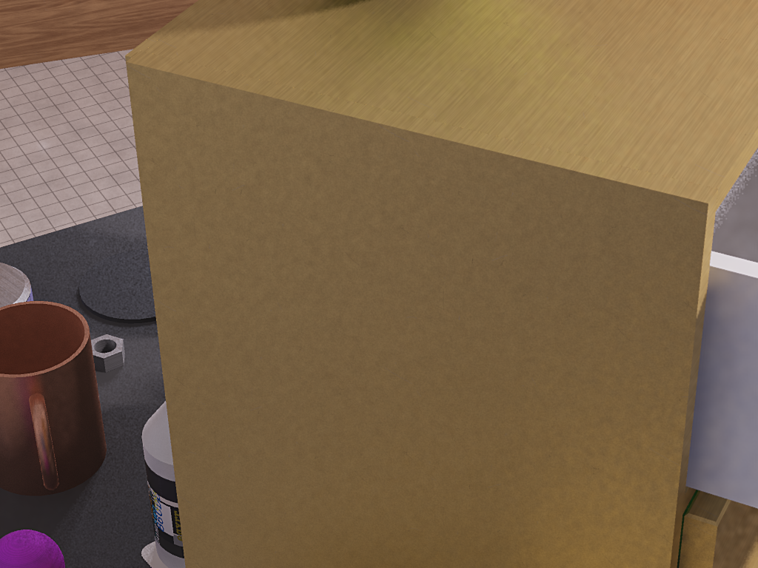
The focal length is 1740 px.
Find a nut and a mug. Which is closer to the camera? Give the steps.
Nut: pixel (108, 353), depth ≈ 128.3 cm
Mug: pixel (47, 401), depth ≈ 113.5 cm
Compare the depths: 113.5 < 128.3
Closer: mug
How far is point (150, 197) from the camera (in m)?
0.629
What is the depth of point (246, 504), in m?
0.697
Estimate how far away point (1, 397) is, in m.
1.130
